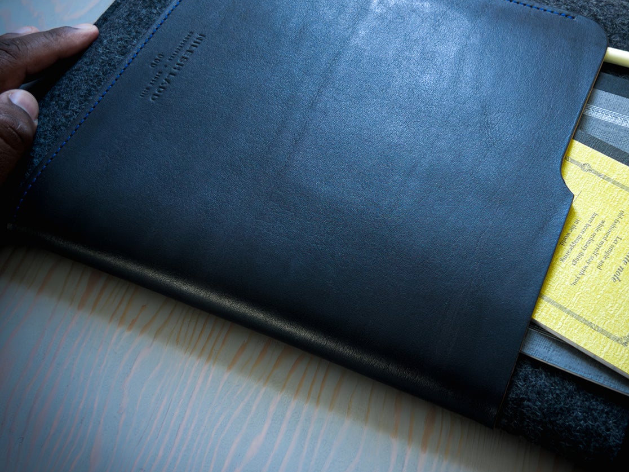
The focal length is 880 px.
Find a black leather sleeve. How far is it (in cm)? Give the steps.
Pixel: (333, 159)
Edge pixels: (64, 135), (565, 188)
Span in the image = √((565 - 64)² + (188 - 135)²) = 504 px
True span ≈ 25.4 cm
Distance from the camera = focal length · true span / span in the image = 880 · 25.4 / 504 = 44.3 cm
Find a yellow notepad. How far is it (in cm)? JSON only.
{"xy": [619, 255], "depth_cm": 41.8}
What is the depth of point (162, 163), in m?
0.447
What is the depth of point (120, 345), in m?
0.447
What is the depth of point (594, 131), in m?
0.457
